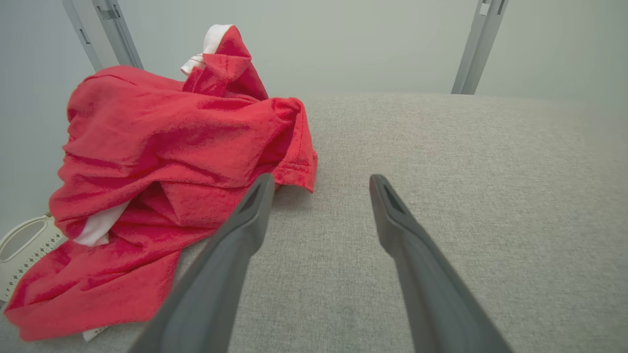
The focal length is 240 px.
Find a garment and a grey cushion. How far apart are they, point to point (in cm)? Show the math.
Garment: pixel (175, 141), depth: about 16.0 cm
Grey cushion: pixel (504, 168), depth: about 24.5 cm
Difference across the image: about 29.2 cm
Depth difference = 24.5 - 16.0 = 8.5 cm
Distance = sqrt(difference across the image^2 + depth difference^2) = sqrt(29.2^2 + 8.5^2) = 30.4 cm
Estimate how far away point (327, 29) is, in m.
0.63
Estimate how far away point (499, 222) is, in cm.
19.7
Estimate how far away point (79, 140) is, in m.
0.17
